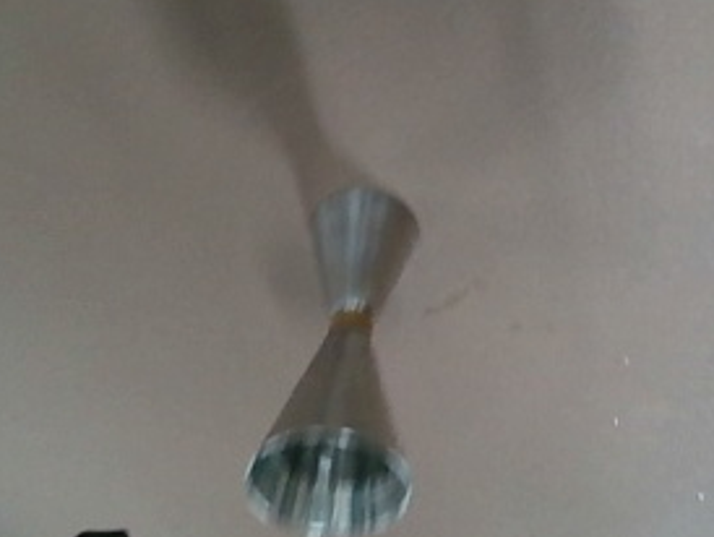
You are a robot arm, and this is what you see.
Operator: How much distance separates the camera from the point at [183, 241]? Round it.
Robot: roughly 39 cm
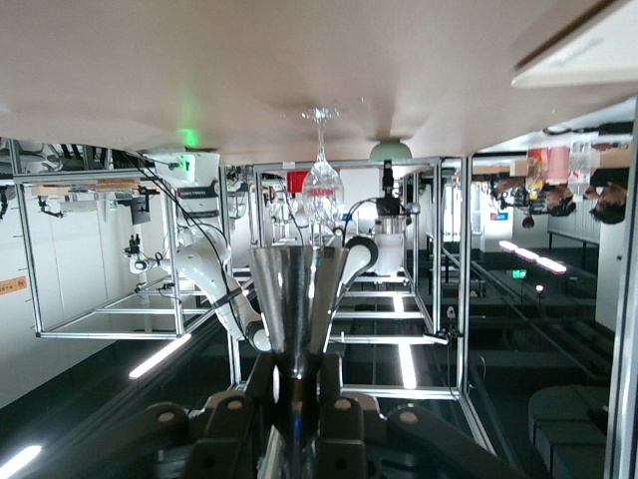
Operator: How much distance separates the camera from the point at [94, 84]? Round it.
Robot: roughly 46 cm
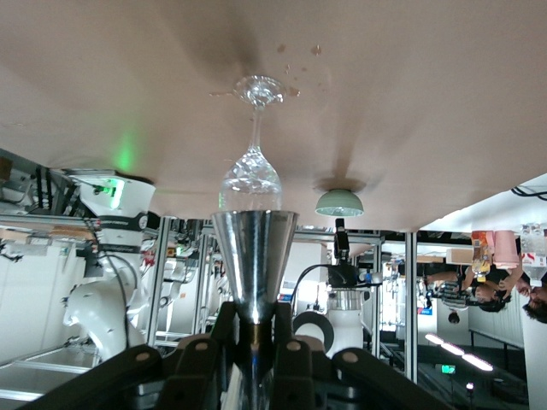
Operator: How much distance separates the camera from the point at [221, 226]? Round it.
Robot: roughly 14 cm
